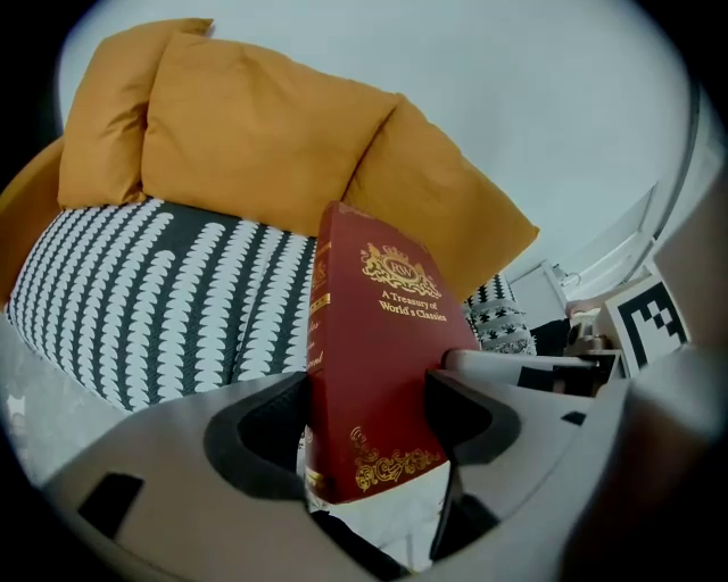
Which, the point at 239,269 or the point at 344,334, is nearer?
the point at 344,334

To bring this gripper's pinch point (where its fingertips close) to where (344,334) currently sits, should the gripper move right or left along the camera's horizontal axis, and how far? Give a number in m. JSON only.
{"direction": "left", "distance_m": 0.021}

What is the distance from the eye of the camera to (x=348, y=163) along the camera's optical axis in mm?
291

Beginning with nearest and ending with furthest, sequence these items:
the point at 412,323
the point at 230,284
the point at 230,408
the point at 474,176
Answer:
the point at 230,408 < the point at 412,323 < the point at 230,284 < the point at 474,176

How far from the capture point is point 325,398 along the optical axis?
69mm

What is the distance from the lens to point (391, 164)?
30.8 cm

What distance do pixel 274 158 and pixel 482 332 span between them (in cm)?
78.4

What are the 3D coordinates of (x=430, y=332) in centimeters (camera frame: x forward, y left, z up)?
(11.8, -4.6, -3.1)

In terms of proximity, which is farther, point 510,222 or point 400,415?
point 510,222

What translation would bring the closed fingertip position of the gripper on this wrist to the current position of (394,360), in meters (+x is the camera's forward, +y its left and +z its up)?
(-0.013, -0.008, 0.011)

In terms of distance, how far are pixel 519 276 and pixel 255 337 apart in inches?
64.77

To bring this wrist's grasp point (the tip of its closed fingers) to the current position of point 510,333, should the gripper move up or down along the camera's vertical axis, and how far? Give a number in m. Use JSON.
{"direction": "down", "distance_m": 0.100}

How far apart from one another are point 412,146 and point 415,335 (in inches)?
14.46

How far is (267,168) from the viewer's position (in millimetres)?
247

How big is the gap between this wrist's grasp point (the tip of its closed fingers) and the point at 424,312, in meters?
0.05

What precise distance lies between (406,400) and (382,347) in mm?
34

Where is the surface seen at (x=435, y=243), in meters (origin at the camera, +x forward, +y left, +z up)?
(0.393, -0.164, 0.111)

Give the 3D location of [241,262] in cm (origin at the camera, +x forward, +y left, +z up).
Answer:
(28.6, 24.1, 5.3)

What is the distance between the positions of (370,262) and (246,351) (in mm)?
243

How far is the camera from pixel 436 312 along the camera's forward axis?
0.13 meters

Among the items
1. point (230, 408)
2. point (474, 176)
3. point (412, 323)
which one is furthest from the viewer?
point (474, 176)

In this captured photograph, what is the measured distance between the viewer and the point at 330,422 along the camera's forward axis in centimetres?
6.4

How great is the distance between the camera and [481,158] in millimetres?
435

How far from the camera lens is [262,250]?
0.33 metres

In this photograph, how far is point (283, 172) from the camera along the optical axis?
0.26 metres

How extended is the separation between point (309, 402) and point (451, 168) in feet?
1.40

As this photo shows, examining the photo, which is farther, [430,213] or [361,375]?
[430,213]
